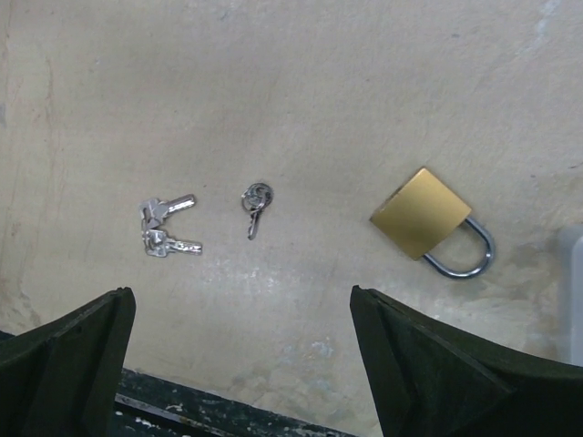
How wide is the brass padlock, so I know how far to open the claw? 3.6 cm
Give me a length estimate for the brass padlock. 6.0 cm
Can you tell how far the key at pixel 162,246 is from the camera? 25.8 cm
